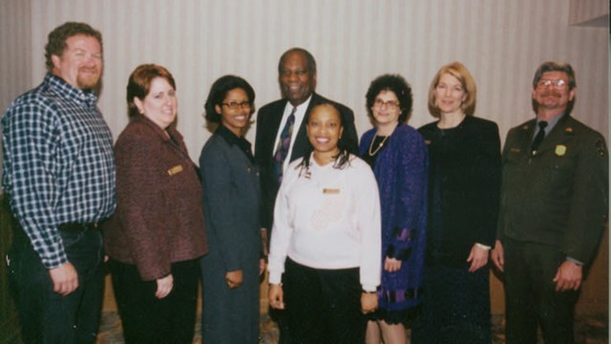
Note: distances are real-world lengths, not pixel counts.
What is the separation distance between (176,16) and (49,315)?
8.30ft

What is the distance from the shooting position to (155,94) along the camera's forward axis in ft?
6.82

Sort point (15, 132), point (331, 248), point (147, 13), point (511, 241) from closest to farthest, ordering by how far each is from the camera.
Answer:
point (15, 132), point (331, 248), point (511, 241), point (147, 13)

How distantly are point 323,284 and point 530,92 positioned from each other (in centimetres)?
276

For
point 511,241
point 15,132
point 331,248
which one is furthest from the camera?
point 511,241

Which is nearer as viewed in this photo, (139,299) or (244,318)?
(139,299)

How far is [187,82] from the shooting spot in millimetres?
3684

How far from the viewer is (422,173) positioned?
7.57ft

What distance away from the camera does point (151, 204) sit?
193 centimetres

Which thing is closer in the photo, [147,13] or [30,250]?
[30,250]

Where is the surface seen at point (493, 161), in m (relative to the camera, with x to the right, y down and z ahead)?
(0.98, -0.05, 2.44)

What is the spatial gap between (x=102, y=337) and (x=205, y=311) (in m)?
1.36

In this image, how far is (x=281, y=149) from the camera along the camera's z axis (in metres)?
2.79

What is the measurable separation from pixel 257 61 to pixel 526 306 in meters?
2.53

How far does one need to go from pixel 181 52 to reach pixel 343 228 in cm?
229

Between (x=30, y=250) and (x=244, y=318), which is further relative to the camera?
(x=244, y=318)

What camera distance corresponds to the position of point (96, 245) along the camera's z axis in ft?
6.58

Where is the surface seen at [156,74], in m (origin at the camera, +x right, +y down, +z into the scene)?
(-0.67, -0.44, 2.09)

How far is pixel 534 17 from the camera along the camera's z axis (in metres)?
3.81

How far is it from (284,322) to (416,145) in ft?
3.99

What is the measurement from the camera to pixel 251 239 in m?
2.38

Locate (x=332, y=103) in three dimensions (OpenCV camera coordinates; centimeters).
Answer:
(15, -38, 260)

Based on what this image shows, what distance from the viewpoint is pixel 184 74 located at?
3.67 metres
